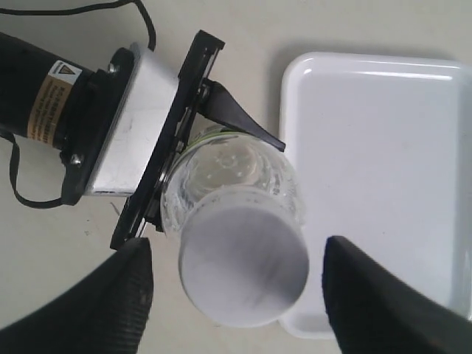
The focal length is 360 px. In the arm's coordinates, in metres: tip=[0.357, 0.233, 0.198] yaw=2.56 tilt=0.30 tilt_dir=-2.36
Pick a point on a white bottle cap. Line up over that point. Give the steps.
White bottle cap: pixel (243, 271)
Going straight down, the gripper lands at: (239, 264)
Offset right in the image ≈ 0.000 m
Offset up in the image ≈ 0.002 m
Image right, in the arm's axes = (cos(yaw), sin(yaw)) = (cos(2.56), sin(2.56)) = (-0.836, 0.549)
Image up, in the arm's axes = (-sin(yaw), cos(yaw)) = (-0.549, -0.836)
Move = offset right × image right + offset up × image up = 0.000 × (-0.836, 0.549) + 0.002 × (-0.549, -0.836) = (-0.001, -0.002) m
New position = tip + move = (0.357, 0.233) + (-0.001, -0.002) = (0.356, 0.231) m
Length of the move = √((-0.001)² + (-0.002)²) = 0.002 m
Lined up already (within 0.02 m)? 0.002 < 0.02, so yes
